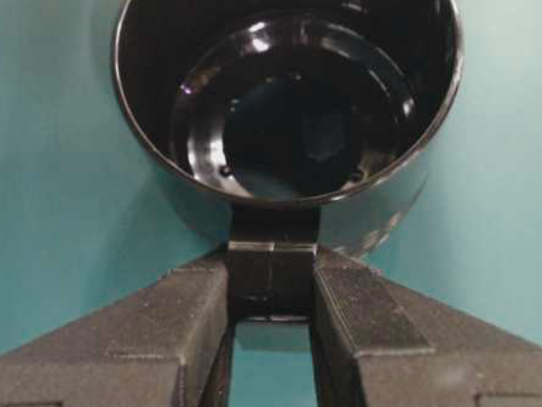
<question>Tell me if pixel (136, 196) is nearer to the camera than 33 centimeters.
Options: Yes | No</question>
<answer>Yes</answer>
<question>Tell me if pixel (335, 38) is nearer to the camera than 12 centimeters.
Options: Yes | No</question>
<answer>No</answer>
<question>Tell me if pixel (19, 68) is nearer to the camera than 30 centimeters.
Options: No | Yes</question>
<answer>Yes</answer>
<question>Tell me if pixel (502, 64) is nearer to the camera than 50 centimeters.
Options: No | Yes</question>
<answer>Yes</answer>
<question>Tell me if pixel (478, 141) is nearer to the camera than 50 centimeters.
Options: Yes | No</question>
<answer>Yes</answer>
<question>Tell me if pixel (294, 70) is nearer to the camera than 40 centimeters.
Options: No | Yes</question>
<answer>Yes</answer>
